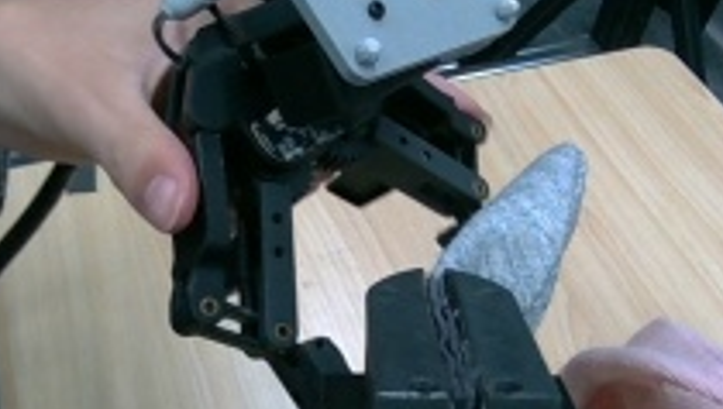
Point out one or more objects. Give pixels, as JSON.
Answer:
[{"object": "grey fabric", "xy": [521, 235]}]

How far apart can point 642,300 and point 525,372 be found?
0.460 m

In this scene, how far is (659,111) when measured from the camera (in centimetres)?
64.1

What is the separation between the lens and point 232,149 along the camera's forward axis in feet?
0.726

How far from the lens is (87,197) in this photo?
543mm

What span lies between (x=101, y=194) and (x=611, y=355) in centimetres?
39.4

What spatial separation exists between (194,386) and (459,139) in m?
0.260

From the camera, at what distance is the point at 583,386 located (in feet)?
0.955

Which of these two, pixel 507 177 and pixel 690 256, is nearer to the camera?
pixel 690 256

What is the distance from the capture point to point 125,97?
0.228m

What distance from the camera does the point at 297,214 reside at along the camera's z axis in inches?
21.20

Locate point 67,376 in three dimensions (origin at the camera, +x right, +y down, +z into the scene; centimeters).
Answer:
(-17.7, 10.4, 44.3)

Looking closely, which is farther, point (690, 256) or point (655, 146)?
point (655, 146)

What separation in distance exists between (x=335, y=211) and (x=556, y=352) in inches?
7.21

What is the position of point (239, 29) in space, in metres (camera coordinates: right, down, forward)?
(-0.033, -0.047, 0.209)

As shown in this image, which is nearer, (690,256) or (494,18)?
(494,18)

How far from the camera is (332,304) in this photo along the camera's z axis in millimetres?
487

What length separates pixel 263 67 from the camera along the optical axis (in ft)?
0.680
